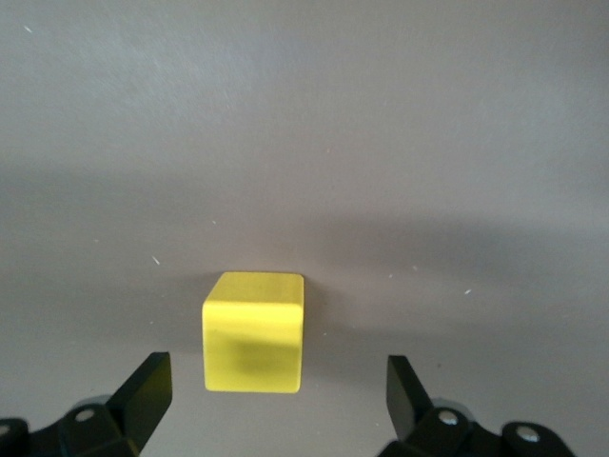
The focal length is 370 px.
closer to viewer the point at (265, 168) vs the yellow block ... the yellow block
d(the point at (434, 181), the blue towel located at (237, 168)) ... not in the image
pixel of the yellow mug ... not in view
